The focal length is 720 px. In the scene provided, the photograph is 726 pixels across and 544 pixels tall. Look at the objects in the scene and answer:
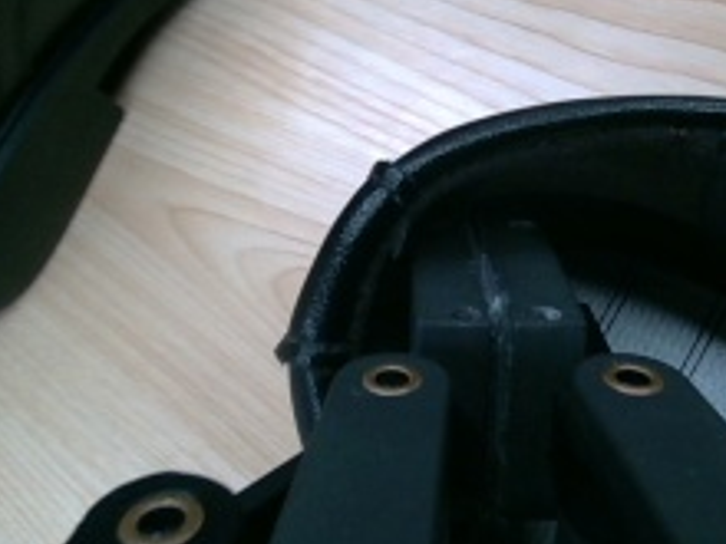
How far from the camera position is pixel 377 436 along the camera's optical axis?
6.6 centimetres

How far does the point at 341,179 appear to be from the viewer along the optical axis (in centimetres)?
20.0

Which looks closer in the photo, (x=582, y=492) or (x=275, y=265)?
(x=582, y=492)

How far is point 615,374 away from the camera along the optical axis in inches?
2.94

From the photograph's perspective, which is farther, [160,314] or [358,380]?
[160,314]

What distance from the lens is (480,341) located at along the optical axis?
8.2 cm

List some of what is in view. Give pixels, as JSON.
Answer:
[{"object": "heel collar", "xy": [374, 209]}]

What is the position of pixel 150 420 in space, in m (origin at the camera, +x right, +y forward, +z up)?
(-0.058, 0.203, -0.041)

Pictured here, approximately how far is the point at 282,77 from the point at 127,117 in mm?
60

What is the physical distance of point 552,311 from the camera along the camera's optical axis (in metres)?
0.082

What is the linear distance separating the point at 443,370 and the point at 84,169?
193 millimetres

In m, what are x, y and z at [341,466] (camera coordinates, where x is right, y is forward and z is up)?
(-0.002, 0.062, -0.017)

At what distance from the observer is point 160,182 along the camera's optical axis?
0.228m

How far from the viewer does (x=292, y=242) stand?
20.1 cm

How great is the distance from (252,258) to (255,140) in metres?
0.038

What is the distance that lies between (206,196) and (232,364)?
5.4 centimetres

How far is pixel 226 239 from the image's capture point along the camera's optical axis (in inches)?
8.30
